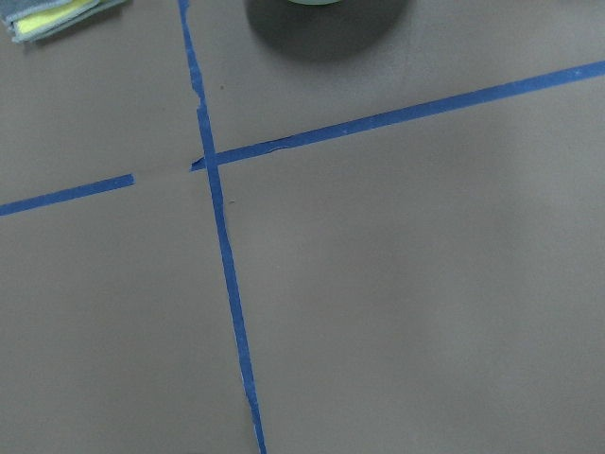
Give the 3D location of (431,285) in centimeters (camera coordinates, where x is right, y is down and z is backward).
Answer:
(9.7, 4.5, -33.2)

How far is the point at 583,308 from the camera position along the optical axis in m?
0.312

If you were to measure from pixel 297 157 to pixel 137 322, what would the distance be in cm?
19.7

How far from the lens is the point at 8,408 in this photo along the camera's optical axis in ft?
1.320

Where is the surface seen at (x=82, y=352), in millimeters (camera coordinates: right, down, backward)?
(-196, 113, -388)

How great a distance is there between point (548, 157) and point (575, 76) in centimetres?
6.1

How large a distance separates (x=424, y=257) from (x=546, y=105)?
0.463 ft

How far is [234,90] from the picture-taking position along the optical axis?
362mm

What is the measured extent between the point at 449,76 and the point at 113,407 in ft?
1.283

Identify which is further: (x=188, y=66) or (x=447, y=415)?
(x=188, y=66)

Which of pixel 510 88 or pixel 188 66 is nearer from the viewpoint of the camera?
pixel 510 88

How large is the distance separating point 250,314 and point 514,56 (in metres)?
0.283

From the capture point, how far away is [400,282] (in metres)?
0.337

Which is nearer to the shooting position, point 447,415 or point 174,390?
point 447,415

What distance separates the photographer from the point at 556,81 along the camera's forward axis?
0.316 metres

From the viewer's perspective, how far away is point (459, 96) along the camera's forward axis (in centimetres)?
32.9

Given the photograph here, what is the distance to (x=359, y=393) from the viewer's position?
0.342 meters

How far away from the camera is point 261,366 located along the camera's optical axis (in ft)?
1.172

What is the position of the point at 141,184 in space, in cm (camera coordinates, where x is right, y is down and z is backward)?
(-14.0, -3.5, -37.8)

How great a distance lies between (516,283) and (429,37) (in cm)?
19.6

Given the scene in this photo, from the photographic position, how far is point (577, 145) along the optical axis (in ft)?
1.029
